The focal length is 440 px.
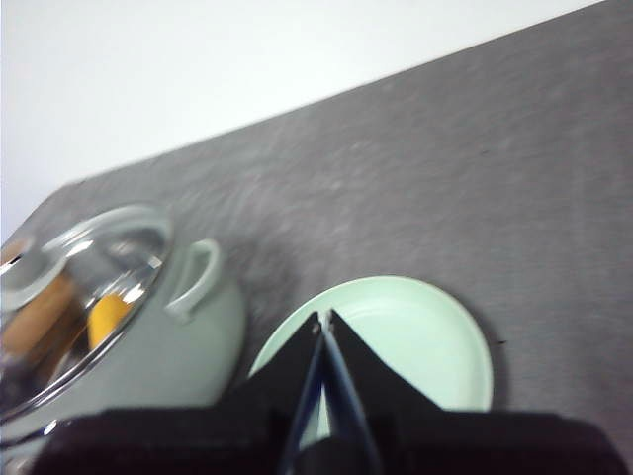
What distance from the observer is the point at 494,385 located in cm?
31.9

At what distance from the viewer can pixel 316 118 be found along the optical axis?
2.481 feet

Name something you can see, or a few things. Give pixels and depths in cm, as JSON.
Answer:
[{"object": "plate", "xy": [415, 337], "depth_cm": 36.8}, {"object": "corn", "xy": [107, 319], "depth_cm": 43.2}, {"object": "lid", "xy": [74, 272], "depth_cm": 47.1}]

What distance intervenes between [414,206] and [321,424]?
0.250m

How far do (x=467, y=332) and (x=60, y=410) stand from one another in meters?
0.291

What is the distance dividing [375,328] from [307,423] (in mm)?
304

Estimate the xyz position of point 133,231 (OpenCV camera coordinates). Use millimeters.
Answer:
(-199, -5, 466)

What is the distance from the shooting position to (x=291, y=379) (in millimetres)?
89

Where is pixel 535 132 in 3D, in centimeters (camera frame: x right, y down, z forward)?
(22.9, -11.3, 48.6)

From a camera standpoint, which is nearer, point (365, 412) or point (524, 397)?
point (365, 412)

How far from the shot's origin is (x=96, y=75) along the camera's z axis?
34.18 inches

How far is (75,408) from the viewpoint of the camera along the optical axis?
1.006ft

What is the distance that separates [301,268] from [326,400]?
15.11 inches

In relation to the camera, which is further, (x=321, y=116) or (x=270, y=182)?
(x=321, y=116)

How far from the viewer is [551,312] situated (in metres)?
0.338

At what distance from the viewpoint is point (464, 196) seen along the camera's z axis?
465 mm

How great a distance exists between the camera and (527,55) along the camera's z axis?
1.964ft

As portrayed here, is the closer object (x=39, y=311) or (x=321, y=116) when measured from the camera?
(x=39, y=311)
